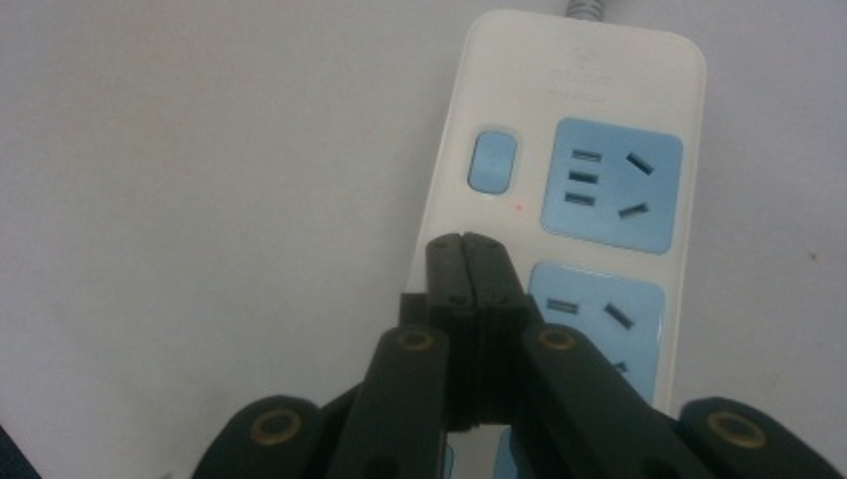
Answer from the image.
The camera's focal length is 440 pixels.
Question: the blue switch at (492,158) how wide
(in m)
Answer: approx. 0.012 metres

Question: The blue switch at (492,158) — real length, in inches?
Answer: approx. 0.7 inches

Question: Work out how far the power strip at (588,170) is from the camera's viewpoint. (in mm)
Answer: approx. 119 millimetres

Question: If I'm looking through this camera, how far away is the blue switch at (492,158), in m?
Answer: approx. 0.121 metres

